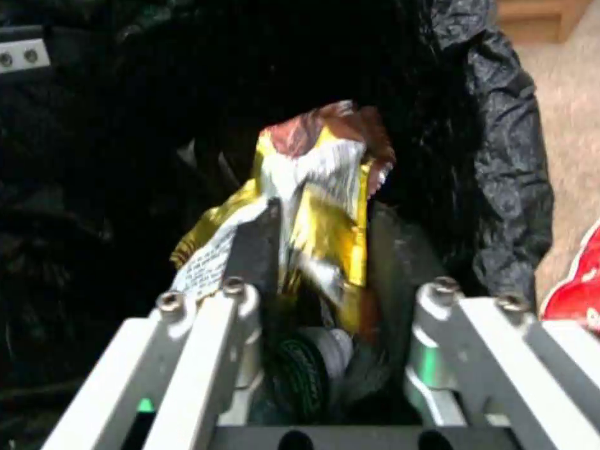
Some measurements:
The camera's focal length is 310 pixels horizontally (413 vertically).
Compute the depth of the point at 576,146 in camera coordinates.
roughly 0.521 metres

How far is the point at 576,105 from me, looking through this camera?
roughly 0.596 metres

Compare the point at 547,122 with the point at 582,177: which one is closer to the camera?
the point at 582,177

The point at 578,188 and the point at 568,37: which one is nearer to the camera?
the point at 578,188

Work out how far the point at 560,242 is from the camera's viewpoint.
roughly 0.411 metres

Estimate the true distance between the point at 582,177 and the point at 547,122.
roughly 0.150 metres

